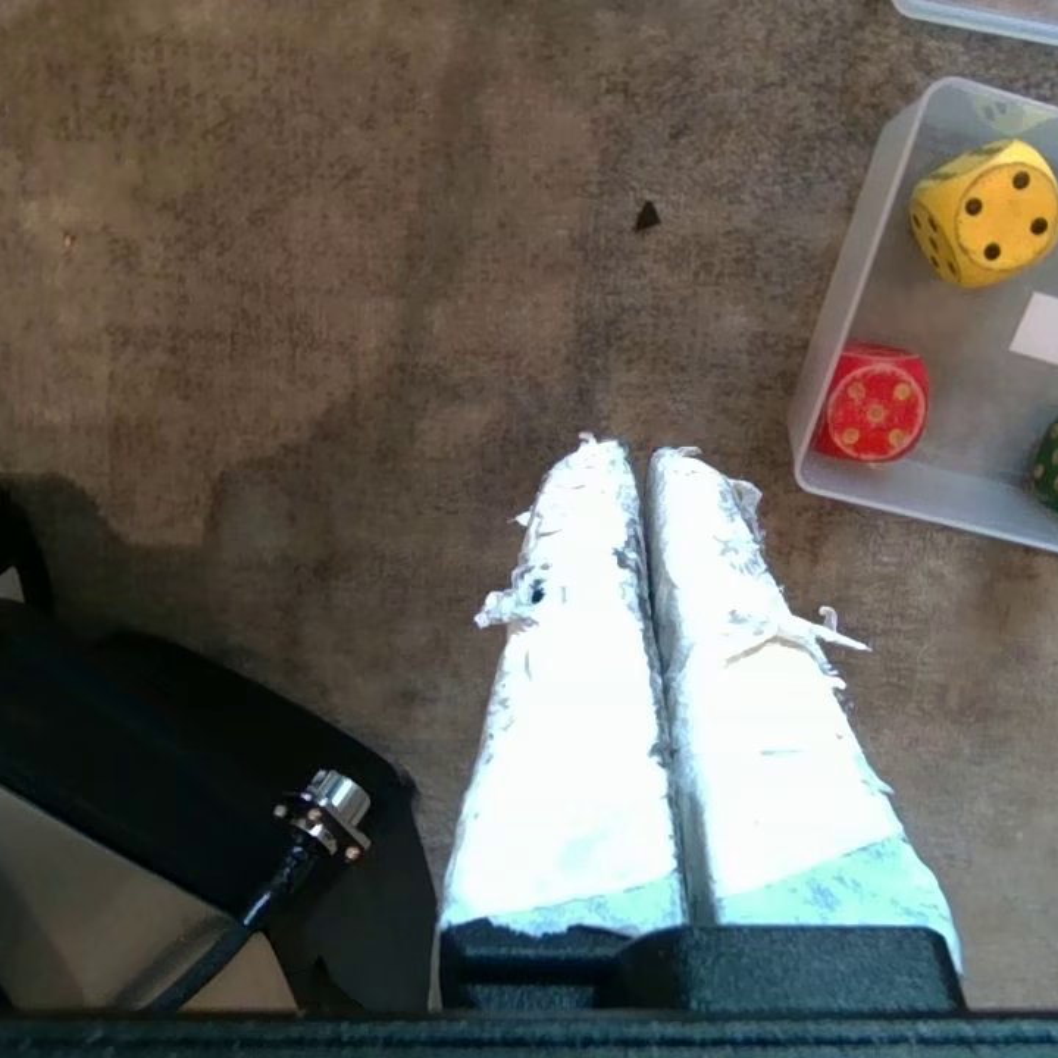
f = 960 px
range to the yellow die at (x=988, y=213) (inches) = 16
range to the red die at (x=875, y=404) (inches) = 17
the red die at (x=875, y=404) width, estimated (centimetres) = 5
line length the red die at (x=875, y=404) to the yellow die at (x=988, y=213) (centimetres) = 9
